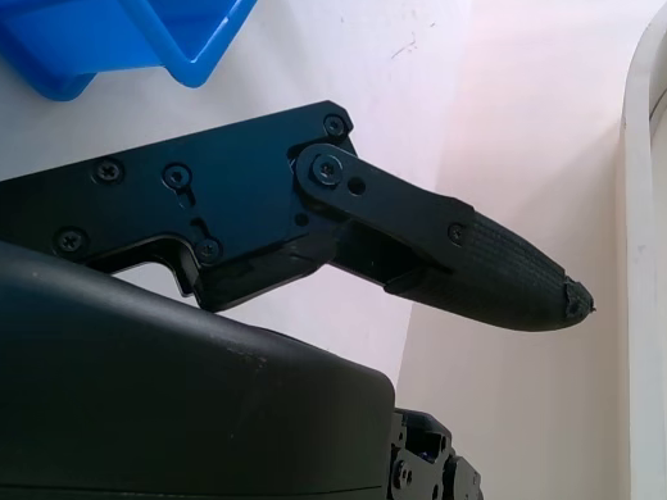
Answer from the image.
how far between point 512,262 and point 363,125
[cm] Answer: 37.1 centimetres
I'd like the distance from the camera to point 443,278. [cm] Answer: 9.2 centimetres
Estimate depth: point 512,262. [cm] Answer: 9.4 centimetres
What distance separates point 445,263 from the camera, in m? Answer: 0.090 metres
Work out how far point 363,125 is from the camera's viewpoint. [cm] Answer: 44.7 centimetres
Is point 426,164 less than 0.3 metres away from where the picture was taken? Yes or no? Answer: No
